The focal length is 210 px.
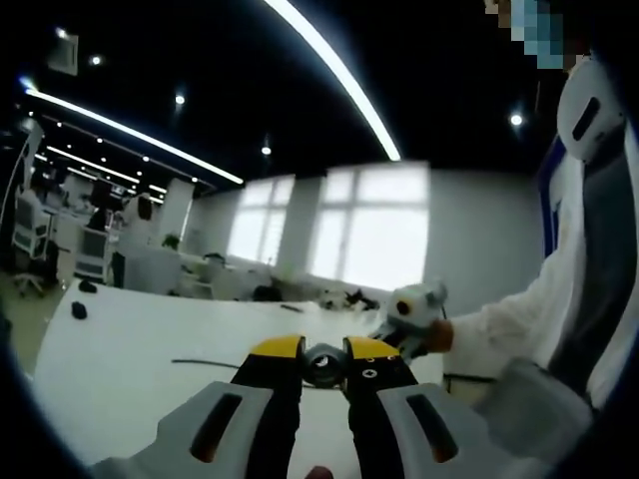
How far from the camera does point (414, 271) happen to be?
2313 mm

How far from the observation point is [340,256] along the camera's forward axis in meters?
2.85

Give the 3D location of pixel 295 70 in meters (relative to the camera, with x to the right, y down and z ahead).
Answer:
(-0.293, -1.826, 1.701)

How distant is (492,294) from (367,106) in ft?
7.79

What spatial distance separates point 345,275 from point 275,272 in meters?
1.25

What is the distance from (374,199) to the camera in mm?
2757

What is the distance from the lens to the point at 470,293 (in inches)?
74.80

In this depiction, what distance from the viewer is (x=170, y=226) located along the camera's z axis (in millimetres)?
4271

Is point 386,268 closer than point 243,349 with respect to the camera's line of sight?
No

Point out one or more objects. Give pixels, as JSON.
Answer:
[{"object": "small grey cable gland", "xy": [324, 362]}]

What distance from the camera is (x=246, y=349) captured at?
0.60 meters

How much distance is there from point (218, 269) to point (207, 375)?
8.679 ft

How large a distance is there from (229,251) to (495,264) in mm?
4592

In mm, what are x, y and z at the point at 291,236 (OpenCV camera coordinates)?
(-505, -80, 3372)

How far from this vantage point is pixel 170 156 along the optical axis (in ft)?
11.38

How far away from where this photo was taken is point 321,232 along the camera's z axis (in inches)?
121.42

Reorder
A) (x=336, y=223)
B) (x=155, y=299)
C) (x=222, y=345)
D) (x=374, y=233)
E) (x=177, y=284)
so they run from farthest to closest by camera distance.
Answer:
1. (x=336, y=223)
2. (x=374, y=233)
3. (x=177, y=284)
4. (x=155, y=299)
5. (x=222, y=345)

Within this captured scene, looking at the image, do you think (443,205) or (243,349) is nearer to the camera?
(243,349)
